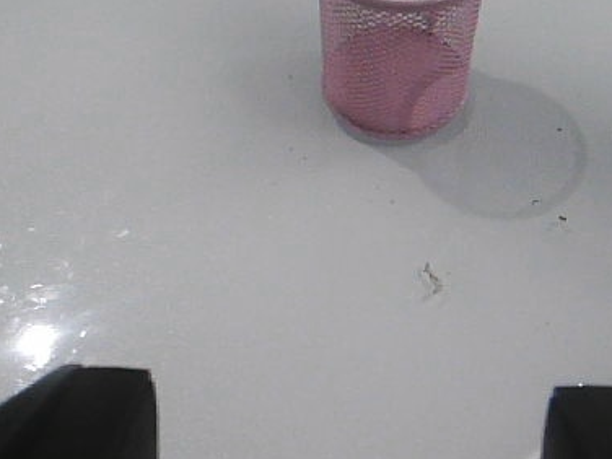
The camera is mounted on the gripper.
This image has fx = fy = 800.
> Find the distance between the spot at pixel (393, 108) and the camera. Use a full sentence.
The range from the camera to the spot at pixel (393, 108) is 40.6 cm.
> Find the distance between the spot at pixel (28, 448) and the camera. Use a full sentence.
The range from the camera to the spot at pixel (28, 448) is 9.3 cm.
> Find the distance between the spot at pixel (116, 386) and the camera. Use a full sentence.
The range from the camera to the spot at pixel (116, 386) is 10.6 cm.
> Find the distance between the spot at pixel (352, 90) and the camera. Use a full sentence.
The range from the camera to the spot at pixel (352, 90) is 40.8 cm.
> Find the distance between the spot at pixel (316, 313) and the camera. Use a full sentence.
The range from the camera to the spot at pixel (316, 313) is 37.7 cm.
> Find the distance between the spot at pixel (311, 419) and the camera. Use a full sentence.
The range from the camera to the spot at pixel (311, 419) is 35.1 cm.
